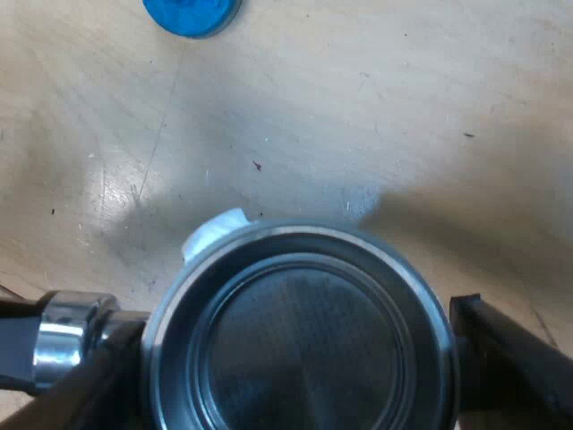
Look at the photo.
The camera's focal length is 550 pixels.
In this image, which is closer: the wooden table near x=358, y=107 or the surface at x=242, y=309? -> The surface at x=242, y=309
